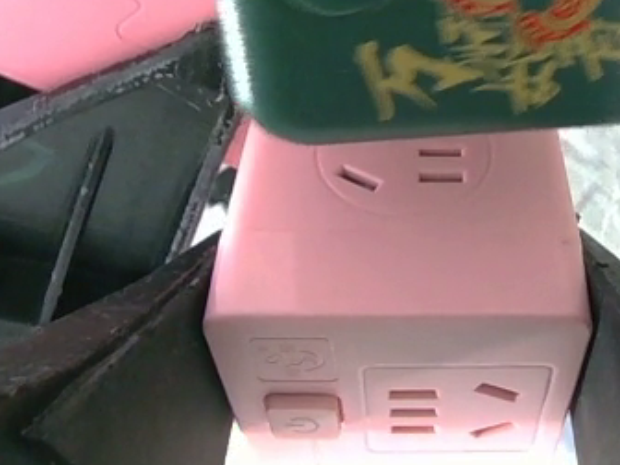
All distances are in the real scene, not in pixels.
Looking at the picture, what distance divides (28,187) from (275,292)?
0.079 metres

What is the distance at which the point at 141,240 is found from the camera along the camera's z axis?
6.96 inches

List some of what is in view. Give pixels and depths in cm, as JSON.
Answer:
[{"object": "pink cube", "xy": [399, 399], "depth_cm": 12.0}]

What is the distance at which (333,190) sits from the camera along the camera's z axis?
4.82 inches

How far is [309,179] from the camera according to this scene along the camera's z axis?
12.5 cm

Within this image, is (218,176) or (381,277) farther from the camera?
(218,176)

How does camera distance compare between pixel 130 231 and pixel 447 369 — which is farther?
pixel 130 231

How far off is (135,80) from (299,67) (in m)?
0.074

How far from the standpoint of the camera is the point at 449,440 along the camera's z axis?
0.128m

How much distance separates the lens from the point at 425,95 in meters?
0.082

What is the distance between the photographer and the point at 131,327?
97 millimetres

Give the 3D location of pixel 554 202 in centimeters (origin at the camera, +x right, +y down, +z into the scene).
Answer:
(4.0, -0.5, 11.6)

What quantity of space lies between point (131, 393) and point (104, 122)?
7.6 centimetres

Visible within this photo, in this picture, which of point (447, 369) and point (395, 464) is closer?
point (447, 369)

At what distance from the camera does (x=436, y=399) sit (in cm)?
11.9

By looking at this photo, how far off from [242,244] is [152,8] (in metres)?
0.053

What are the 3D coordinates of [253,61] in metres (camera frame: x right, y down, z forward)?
(-0.006, -0.019, 0.080)

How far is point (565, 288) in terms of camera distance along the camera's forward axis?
0.345ft
